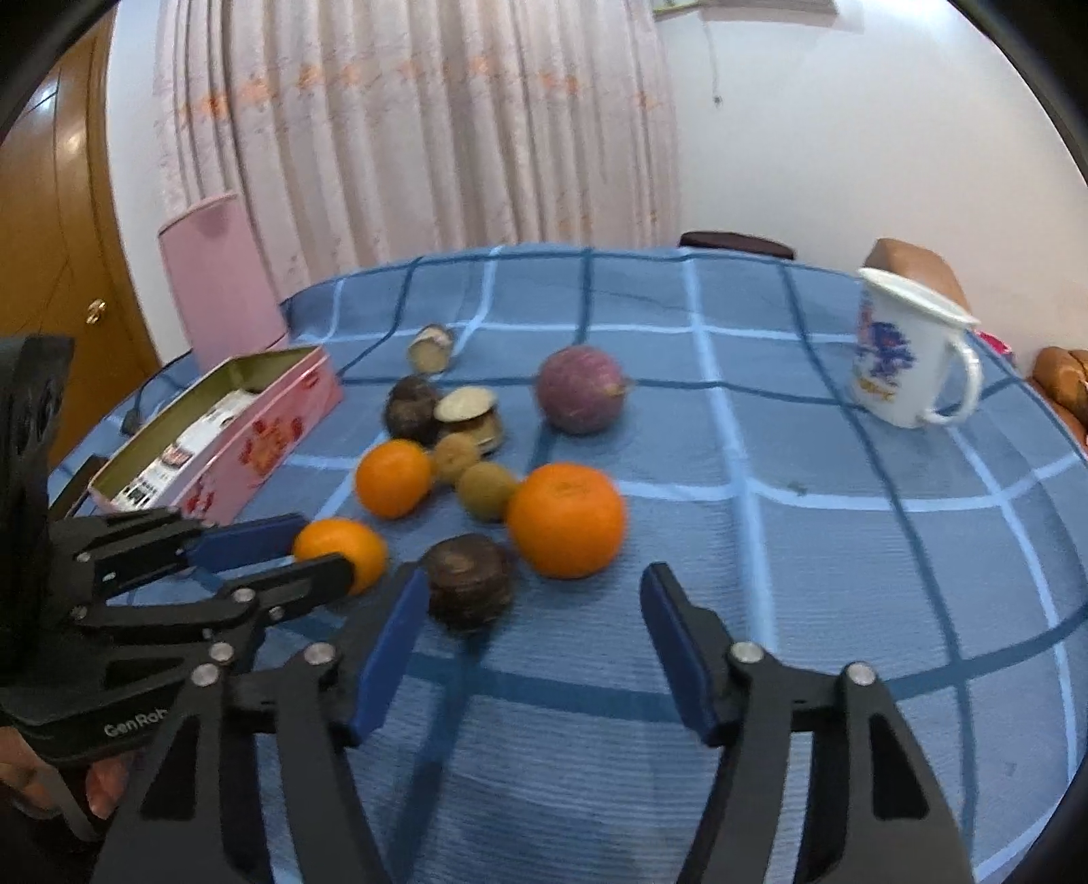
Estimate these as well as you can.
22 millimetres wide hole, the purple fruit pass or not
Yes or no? No.
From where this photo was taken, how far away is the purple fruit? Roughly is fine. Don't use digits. Two hundred nine millimetres.
